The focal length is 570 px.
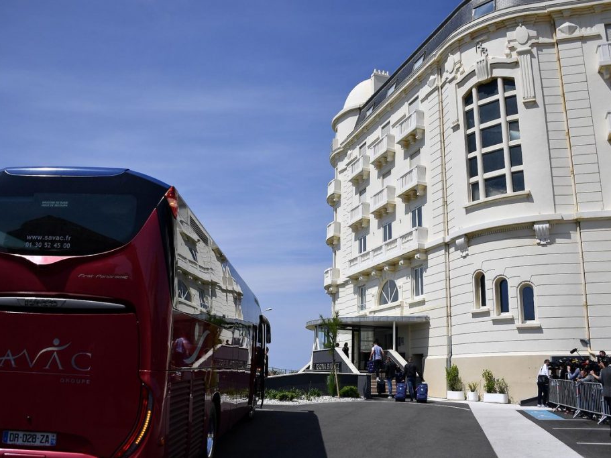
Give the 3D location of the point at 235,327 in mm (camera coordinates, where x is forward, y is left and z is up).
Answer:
(11889, 1473, -2063)

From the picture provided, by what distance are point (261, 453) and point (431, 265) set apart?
20890mm

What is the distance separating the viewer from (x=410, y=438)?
12061 millimetres

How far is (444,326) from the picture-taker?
27847 millimetres

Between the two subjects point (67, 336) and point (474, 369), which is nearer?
point (67, 336)

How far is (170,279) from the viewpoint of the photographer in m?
6.60

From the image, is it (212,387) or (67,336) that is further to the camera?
(212,387)

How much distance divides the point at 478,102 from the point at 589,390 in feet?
51.9

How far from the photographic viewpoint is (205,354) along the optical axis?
8819 millimetres

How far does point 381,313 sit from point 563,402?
16434mm

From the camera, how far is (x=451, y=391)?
2591 cm

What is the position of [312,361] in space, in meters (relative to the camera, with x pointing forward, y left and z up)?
(35.12, -0.42, -8.21)

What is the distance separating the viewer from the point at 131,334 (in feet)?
20.6

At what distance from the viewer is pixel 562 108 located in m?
25.5

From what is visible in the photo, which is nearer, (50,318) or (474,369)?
(50,318)

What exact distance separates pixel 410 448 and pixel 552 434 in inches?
165

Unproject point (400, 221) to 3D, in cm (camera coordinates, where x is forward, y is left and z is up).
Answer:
(3388, -565, 44)

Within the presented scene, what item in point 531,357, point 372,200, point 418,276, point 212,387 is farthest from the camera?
point 372,200

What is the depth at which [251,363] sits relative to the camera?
15.2m

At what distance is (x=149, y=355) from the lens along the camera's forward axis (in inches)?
246

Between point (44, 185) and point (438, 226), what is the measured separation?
81.1 feet

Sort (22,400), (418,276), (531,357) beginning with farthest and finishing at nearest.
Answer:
(418,276) > (531,357) > (22,400)

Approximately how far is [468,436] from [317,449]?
12.9 feet
